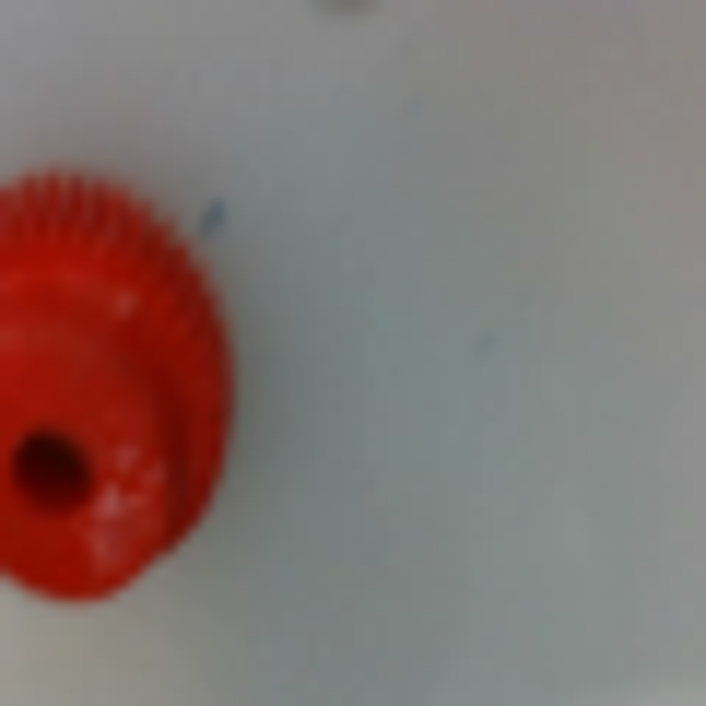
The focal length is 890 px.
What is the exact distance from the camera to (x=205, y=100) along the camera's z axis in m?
0.27

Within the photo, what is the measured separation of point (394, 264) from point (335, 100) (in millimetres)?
55

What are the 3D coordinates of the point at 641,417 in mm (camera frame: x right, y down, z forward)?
(98, 22, 295)

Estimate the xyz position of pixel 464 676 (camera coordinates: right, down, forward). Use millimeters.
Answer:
(43, 125, 329)

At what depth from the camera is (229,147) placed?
10.83 inches

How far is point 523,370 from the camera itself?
0.958ft

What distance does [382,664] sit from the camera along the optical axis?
33.0 centimetres

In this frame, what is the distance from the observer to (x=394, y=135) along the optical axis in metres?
0.27

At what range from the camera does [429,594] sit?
0.32 m

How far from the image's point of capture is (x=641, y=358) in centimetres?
28.6

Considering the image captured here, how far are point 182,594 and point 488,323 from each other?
0.487 feet

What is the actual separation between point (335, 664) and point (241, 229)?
0.17 metres

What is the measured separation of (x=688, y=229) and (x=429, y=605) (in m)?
0.16

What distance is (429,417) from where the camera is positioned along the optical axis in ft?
0.98

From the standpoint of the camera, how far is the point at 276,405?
0.981 ft

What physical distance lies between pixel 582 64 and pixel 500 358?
0.10 m

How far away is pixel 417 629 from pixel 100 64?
0.750 feet

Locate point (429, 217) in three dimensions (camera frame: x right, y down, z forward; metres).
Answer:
(0.024, -0.042, 0.278)
